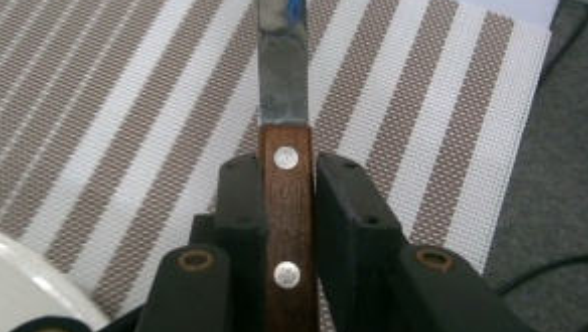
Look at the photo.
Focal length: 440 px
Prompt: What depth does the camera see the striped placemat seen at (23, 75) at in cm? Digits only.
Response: 16.7

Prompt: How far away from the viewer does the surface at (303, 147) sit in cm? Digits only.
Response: 9.4

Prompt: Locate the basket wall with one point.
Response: basket wall not found

